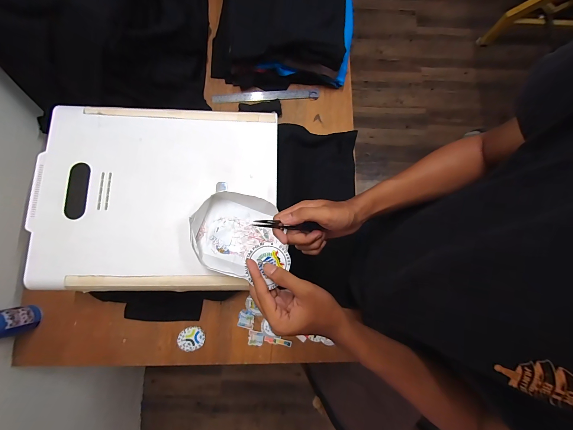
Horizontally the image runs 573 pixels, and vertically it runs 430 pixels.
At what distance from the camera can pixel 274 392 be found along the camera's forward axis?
1.39m

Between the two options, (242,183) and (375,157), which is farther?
(375,157)

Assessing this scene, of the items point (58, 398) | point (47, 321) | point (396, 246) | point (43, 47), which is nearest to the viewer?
point (396, 246)

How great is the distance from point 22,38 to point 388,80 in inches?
70.08

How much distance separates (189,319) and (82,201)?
0.37m

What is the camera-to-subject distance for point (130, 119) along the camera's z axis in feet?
1.87

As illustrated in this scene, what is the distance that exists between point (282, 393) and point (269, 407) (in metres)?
0.09

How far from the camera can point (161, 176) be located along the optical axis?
0.57m

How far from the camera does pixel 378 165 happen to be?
158.3 centimetres

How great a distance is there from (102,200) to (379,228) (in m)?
0.58

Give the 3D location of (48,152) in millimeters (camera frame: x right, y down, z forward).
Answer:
(-519, -136, 558)

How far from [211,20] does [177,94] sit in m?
0.32

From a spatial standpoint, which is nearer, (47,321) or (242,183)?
(242,183)

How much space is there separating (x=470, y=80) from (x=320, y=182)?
5.659ft

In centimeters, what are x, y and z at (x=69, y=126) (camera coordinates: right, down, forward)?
(-47.8, -19.5, 56.3)

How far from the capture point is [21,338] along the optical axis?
25.81 inches

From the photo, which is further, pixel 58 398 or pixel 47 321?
pixel 58 398

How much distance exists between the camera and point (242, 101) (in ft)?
2.54

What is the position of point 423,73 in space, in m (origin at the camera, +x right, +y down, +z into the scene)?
(0.927, -0.959, 1.724)

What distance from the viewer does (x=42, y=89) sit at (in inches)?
23.23

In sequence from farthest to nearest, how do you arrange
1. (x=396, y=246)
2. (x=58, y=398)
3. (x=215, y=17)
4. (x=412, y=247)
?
1. (x=58, y=398)
2. (x=215, y=17)
3. (x=396, y=246)
4. (x=412, y=247)

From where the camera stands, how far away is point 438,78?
1725 millimetres

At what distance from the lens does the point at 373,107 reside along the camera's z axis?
5.389ft
